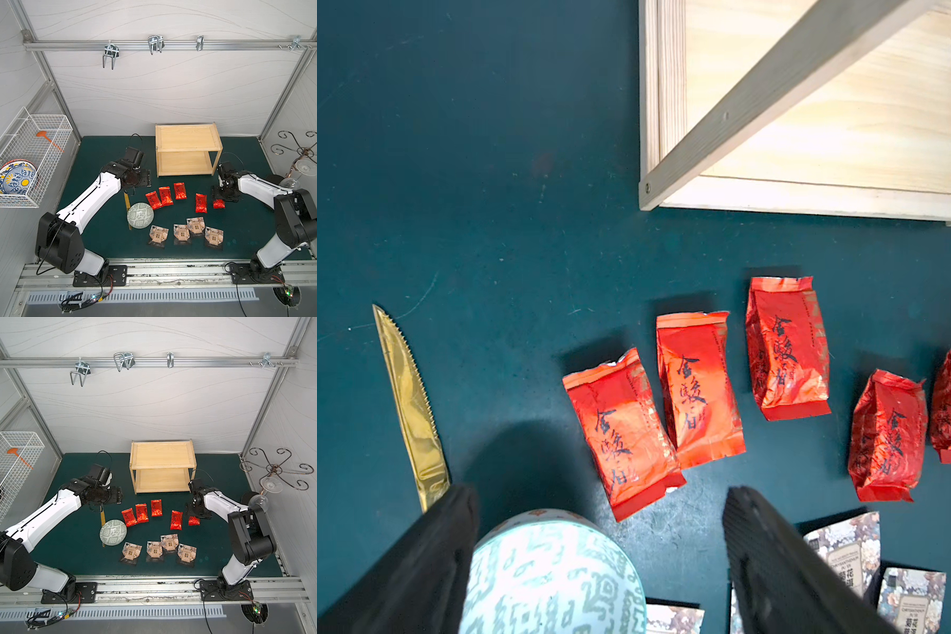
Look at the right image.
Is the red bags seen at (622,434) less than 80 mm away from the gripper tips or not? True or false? false
